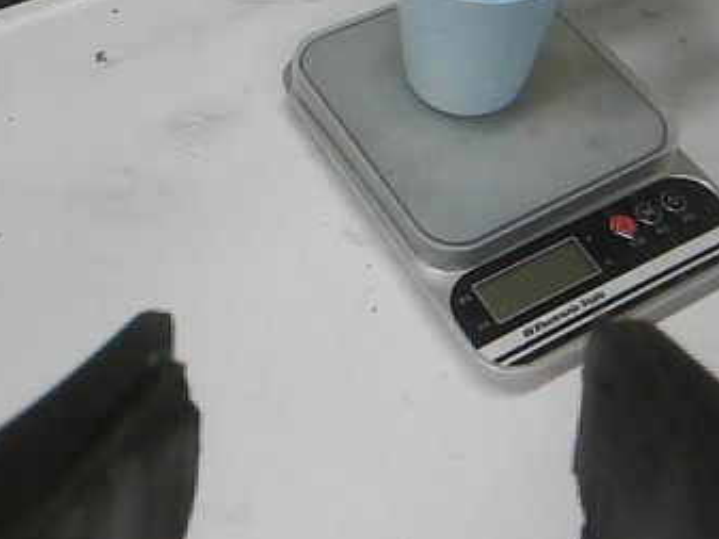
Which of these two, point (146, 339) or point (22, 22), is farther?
point (22, 22)

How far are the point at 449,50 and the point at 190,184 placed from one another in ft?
0.48

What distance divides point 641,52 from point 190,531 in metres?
0.34

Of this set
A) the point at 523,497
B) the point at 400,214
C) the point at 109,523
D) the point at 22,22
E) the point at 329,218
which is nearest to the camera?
the point at 109,523

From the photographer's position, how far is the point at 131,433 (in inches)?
3.90

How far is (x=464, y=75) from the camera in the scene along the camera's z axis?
0.44 m

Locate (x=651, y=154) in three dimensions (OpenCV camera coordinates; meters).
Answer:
(0.132, -0.052, 0.466)

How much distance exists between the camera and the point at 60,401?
97 millimetres

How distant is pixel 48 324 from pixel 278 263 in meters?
0.10

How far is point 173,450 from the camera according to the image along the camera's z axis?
0.368 feet

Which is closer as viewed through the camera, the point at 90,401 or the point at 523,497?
the point at 90,401

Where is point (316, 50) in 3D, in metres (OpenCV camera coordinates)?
(-0.021, -0.106, 0.497)

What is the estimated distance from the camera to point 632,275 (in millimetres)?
447

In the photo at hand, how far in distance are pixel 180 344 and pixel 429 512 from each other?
12.6cm

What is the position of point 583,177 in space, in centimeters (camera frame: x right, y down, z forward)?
(9.9, -4.0, 45.7)

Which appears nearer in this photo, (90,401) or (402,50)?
(90,401)

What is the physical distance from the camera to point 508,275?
1.459 ft

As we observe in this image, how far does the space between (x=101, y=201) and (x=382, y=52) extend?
0.15m

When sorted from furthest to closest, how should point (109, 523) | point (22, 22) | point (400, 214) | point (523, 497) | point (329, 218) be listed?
point (22, 22) → point (329, 218) → point (400, 214) → point (523, 497) → point (109, 523)

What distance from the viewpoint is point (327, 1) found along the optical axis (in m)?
0.57

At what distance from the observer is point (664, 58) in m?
0.55

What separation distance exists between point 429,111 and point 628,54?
0.467 feet

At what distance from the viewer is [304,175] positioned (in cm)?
50.2
